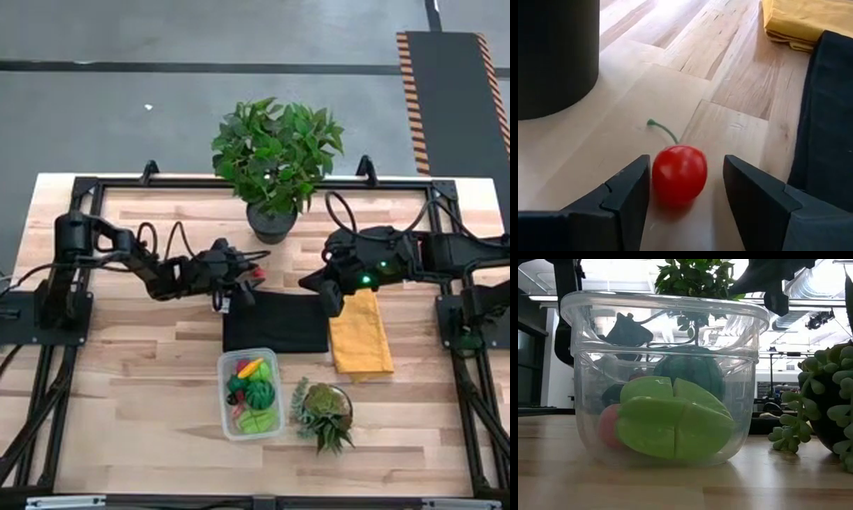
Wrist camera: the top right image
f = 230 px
Lining up the fingers on the black cloth at (849, 119) means moving them ninety-five millimetres to the right and fifteen millimetres up.
The lateral shift required before the jaws line up with the red cherry at (679, 173) is six millimetres to the left.
Along the tool axis, the black cloth at (849, 119) sits beyond the tool tip by twenty-eight millimetres.
